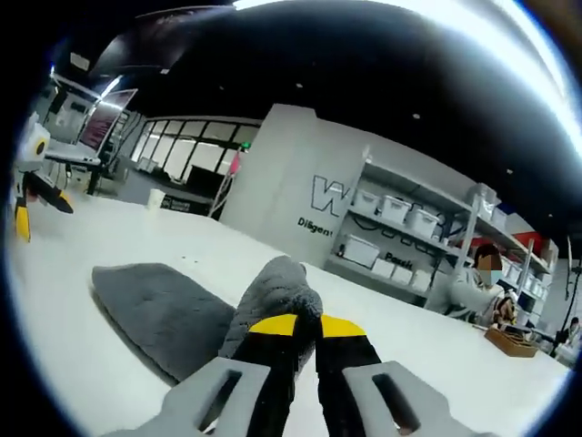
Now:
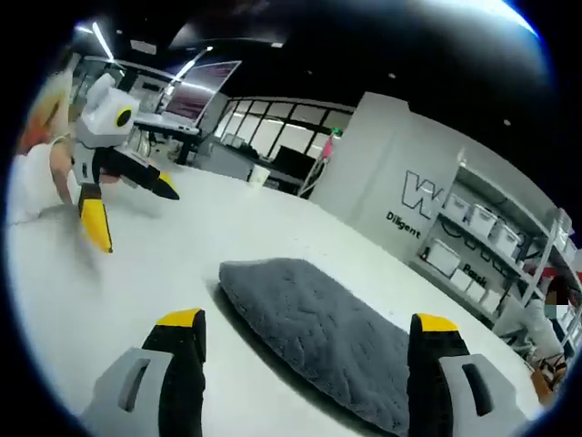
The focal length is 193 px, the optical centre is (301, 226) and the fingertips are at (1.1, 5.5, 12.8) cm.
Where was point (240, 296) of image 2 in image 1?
[105, 289]
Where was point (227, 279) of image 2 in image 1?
[99, 277]
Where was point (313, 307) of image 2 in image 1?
[160, 299]
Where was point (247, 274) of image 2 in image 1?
[112, 275]
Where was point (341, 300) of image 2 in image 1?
[188, 294]
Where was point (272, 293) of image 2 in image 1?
[129, 290]
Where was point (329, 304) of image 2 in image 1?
[175, 296]
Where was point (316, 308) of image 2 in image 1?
[163, 299]
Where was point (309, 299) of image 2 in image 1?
[159, 293]
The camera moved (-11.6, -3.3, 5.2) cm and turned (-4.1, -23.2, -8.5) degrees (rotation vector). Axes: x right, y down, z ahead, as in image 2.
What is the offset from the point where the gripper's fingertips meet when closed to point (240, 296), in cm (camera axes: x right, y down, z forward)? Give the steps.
In image 1: (105, 289)
Lens distortion: too large to triangulate
Depth by eye ≈ 16.2 cm
Right of the camera ≈ -5.6 cm
Down from the camera ≈ 6.3 cm
From the fingertips = (right, down, depth) − fingertips = (-5.6, 6.3, 16.2) − (1.1, 5.5, 12.8) = (-6.7, 0.8, 3.4) cm
Between the fingers? no
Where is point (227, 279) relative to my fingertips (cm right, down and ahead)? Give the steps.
In image 1: (99, 277)
Lens distortion: too large to triangulate
Depth by eye ≈ 17.4 cm
Right of the camera ≈ -7.2 cm
Down from the camera ≈ 5.1 cm
From the fingertips = (right, down, depth) − fingertips = (-7.2, 5.1, 17.4) − (1.1, 5.5, 12.8) = (-8.3, -0.4, 4.6) cm
Between the fingers? no
